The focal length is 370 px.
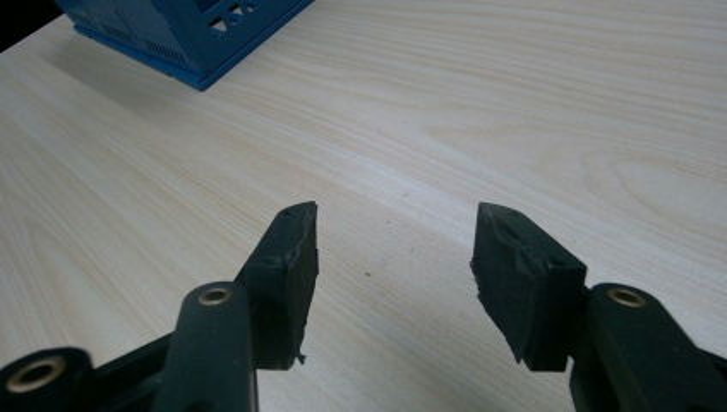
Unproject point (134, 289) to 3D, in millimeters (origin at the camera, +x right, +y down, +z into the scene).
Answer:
(-115, 42, 187)

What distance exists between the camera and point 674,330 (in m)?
0.058

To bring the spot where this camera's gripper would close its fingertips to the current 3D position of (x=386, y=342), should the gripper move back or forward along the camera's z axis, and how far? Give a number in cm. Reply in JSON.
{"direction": "forward", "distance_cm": 3.4}

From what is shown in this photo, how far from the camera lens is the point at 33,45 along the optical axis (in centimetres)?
39.6

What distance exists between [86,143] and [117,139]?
0.028 m

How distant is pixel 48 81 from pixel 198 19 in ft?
0.646

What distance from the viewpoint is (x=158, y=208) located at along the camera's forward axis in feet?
0.708

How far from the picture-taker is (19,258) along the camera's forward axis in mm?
216

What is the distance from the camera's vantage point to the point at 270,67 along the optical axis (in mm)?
274

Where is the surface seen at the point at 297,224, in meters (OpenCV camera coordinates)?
(-0.015, 0.004, 0.088)

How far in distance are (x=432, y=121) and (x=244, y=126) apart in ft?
0.396

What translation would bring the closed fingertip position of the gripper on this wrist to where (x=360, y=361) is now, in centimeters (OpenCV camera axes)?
(-1.0, 5.4, 3.2)

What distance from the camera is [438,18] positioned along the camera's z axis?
26.5 cm

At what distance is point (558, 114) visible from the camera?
0.192 m

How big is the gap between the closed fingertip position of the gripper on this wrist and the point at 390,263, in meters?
0.056

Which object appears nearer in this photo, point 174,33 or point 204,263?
point 204,263

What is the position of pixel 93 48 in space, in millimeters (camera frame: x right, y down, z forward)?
(-263, -153, 361)

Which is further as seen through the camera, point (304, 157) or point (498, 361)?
point (304, 157)

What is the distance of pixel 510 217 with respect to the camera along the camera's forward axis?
8.8cm

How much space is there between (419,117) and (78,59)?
0.349 m

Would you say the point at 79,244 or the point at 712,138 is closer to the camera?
the point at 712,138

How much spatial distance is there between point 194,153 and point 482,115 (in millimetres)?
176

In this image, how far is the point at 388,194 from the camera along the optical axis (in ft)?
0.612

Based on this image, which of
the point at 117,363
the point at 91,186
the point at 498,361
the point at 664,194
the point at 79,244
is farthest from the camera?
the point at 91,186

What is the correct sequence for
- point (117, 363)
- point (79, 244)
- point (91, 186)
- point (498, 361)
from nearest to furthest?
point (117, 363), point (498, 361), point (79, 244), point (91, 186)

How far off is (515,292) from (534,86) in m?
0.168

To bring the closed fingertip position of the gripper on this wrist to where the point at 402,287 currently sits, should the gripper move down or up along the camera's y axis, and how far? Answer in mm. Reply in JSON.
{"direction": "down", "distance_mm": 28}
